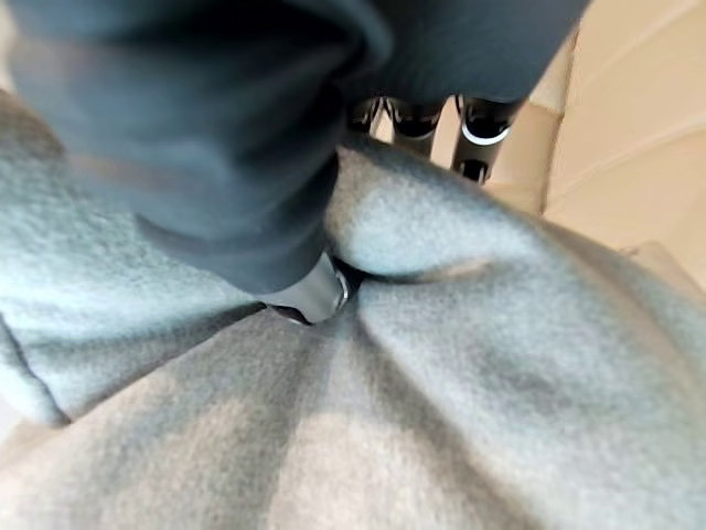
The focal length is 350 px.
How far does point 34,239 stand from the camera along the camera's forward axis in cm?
6.5

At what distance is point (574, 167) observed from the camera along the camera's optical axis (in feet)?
1.77

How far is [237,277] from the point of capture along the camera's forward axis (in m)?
0.07

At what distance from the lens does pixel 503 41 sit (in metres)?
0.07

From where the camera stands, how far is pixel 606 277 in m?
0.08

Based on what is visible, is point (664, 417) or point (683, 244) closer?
point (664, 417)

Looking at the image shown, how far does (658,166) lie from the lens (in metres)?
0.41

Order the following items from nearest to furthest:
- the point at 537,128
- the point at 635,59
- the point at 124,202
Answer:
the point at 124,202 → the point at 635,59 → the point at 537,128

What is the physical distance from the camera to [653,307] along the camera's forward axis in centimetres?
8.4

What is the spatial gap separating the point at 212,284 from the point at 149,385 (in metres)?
0.03

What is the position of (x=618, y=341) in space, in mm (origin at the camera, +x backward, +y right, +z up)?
(-76, 61, -13)

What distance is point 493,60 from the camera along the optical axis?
71 mm

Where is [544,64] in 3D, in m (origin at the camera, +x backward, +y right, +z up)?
(-0.073, 0.043, 0.046)

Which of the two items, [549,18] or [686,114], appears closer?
[549,18]

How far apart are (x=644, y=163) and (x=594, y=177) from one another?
0.227 ft

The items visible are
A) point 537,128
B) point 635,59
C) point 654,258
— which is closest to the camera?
point 654,258

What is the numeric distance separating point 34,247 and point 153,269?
2.0 cm

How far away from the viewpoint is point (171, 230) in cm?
6.5

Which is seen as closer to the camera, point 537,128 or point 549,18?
point 549,18

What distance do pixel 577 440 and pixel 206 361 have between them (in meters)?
0.09

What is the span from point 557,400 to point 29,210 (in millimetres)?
112

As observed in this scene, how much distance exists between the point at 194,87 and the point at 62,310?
2.32 inches

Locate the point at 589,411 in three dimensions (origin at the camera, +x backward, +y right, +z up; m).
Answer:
(-0.074, 0.054, -0.027)
